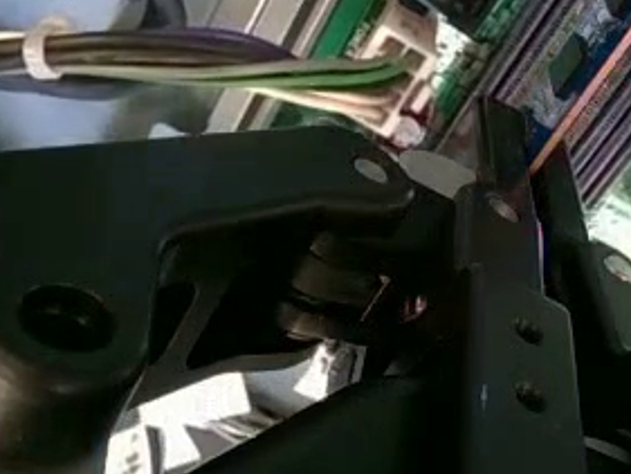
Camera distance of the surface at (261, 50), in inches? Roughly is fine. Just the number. 5
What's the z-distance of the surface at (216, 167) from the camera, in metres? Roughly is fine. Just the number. 0.10
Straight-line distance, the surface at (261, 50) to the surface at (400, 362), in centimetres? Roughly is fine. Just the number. 5
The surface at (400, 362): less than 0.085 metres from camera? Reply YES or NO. NO
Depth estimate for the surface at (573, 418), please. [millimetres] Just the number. 79
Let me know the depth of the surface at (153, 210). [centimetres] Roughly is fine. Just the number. 9
